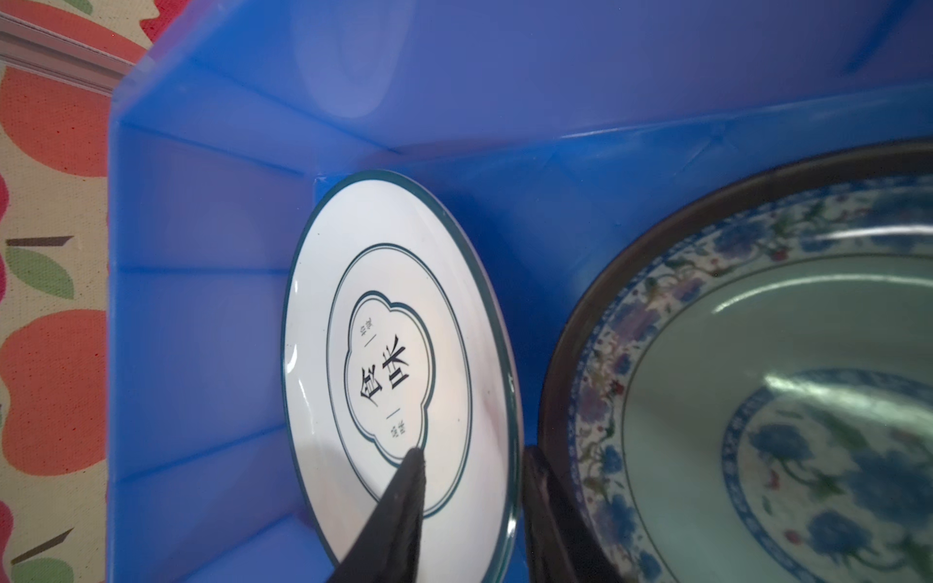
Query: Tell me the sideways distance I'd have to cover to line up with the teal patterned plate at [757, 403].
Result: Right 78mm
